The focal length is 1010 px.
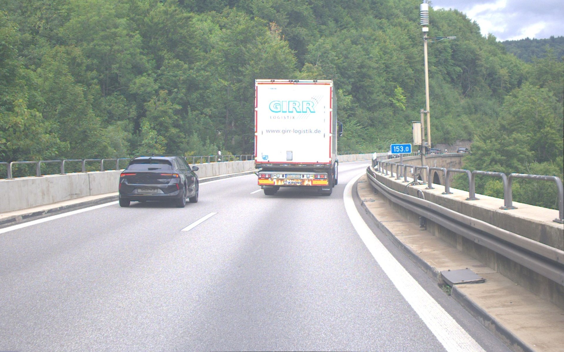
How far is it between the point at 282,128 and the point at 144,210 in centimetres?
823

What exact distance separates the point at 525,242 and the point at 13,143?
67.1ft

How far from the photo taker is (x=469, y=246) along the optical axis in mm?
13812

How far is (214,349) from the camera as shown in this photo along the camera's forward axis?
7.81 m

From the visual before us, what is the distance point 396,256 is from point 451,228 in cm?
118

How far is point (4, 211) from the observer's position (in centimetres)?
2165

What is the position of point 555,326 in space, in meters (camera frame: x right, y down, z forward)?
(2.21, 1.22, 8.07)

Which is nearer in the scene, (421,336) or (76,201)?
(421,336)

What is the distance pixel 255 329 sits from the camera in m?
8.67

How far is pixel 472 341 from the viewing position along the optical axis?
27.1 feet

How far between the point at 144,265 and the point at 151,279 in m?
1.57

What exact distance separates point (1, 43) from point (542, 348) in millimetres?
30102

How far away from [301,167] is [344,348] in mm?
28149

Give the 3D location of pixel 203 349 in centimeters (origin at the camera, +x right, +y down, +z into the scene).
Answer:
(-60, 137, 784)

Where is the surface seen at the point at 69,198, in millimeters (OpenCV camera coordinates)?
(-5671, 693, 27112)

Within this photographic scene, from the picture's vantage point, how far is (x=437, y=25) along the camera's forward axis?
20.4m

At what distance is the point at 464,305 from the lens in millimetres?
10017

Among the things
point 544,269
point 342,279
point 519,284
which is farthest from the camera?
point 342,279

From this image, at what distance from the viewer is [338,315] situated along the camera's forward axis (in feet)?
31.2

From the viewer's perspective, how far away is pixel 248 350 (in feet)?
25.6

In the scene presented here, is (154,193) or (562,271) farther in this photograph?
(154,193)

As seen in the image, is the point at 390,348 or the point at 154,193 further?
the point at 154,193

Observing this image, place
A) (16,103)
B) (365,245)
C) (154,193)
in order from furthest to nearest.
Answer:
1. (16,103)
2. (154,193)
3. (365,245)
